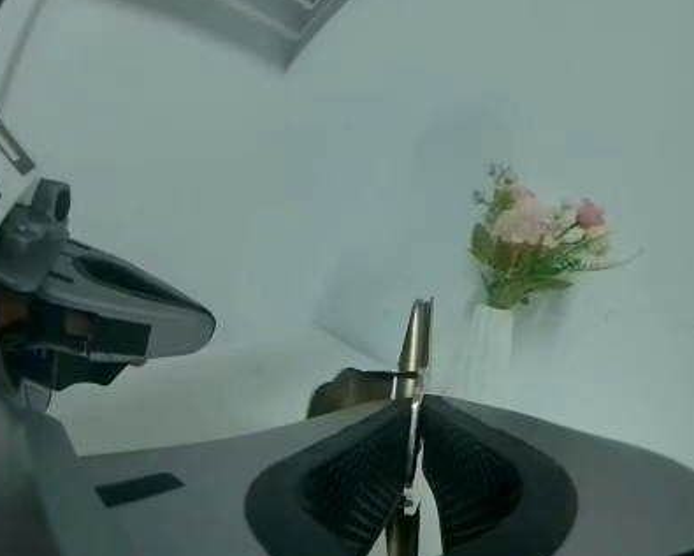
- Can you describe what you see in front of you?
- My dark-tipped gripper fingers are holding a thin, metallic-looking item upright in the lower middle of the view. Behind it is a pale, mostly bare space with a white vase of pink and cream flowers on the right. Another grey and black robotic gripper reaches in from the left.
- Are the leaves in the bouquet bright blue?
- No, the leaves in the bouquet are green.
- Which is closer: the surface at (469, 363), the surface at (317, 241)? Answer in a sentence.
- That's the surface at (469, 363).
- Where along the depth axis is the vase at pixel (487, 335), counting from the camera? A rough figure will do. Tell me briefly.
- About 28 cm.
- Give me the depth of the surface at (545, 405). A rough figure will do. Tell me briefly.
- Roughly 31 cm.
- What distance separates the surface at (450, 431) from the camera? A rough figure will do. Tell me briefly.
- About 8 cm.
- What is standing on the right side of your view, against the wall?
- A white vase of flowers
